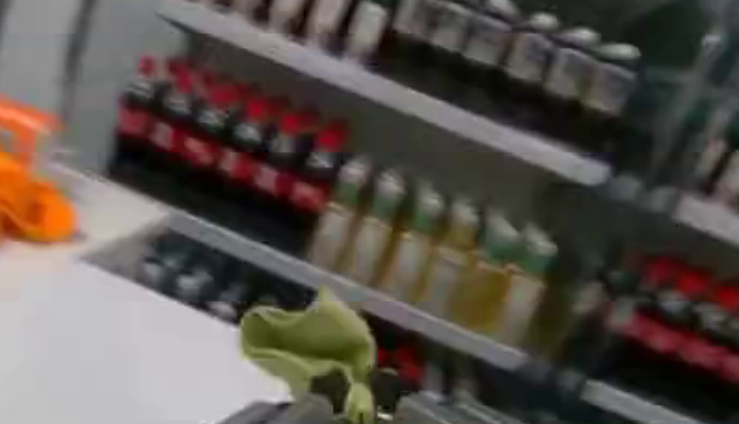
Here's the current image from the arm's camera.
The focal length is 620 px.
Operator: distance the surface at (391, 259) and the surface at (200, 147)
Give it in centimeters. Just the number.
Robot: 40.2
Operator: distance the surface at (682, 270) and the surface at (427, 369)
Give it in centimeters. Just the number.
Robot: 51.0
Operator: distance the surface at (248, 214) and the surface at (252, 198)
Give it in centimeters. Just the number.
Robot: 3.4
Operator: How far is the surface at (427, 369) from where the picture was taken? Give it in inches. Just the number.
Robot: 49.4
